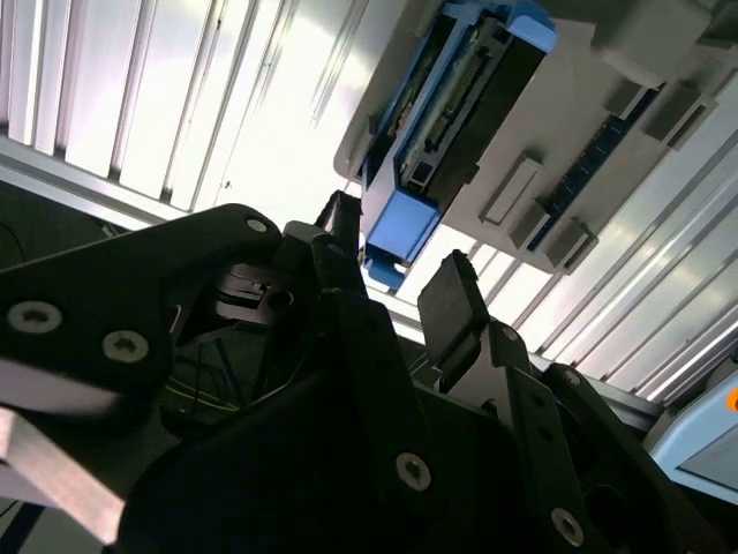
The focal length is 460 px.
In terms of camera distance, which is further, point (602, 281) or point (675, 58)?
point (602, 281)

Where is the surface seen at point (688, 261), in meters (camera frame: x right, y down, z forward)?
(0.272, -0.011, 0.382)

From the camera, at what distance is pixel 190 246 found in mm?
89

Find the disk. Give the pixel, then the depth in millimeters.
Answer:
(461,104), 169 millimeters

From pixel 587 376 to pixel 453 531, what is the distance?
443 mm

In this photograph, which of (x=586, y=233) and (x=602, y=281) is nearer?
(x=586, y=233)

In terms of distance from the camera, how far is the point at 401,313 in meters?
0.414

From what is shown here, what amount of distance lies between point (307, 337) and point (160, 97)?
0.290 metres

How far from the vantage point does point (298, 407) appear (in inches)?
2.95

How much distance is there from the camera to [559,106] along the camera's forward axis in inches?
12.14

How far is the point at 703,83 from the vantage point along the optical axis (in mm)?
301

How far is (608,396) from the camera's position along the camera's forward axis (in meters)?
0.469

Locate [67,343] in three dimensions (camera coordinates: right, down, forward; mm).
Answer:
(-40, 9, 60)

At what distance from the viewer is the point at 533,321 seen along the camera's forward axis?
41.8cm

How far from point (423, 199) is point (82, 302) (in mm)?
140

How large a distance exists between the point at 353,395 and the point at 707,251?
419mm

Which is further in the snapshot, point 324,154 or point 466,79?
point 324,154

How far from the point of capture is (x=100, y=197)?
0.358 meters
